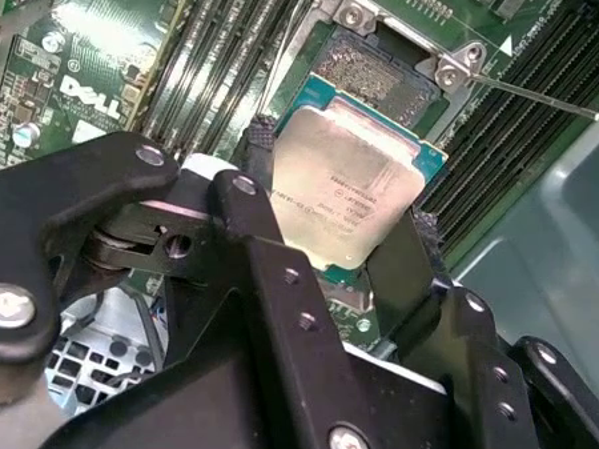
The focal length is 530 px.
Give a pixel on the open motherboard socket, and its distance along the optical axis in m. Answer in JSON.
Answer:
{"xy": [388, 57], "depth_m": 0.210}

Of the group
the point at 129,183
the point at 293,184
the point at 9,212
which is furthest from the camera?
the point at 293,184

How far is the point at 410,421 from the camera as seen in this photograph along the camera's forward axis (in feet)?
0.268

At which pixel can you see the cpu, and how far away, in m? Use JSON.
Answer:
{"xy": [349, 187], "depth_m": 0.145}

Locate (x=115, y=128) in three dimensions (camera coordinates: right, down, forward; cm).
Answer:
(-8.1, -4.2, 23.2)

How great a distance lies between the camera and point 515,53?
0.212m

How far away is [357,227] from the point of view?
15.2 centimetres

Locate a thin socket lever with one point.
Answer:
[539,97]

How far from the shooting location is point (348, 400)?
68mm

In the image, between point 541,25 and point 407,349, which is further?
point 541,25

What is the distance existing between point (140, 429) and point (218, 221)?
4.9cm

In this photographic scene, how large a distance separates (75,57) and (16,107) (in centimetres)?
3.6

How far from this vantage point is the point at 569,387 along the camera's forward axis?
10.4 centimetres

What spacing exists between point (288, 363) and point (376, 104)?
6.70 inches

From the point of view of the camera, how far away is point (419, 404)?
0.086 meters

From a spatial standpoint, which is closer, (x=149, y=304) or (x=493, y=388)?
(x=493, y=388)

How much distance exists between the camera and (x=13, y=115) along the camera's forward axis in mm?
228

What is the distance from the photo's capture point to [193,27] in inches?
8.05

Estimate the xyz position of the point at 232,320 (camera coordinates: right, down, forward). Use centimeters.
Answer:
(-1.1, 1.6, 8.6)

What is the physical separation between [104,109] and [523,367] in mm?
192
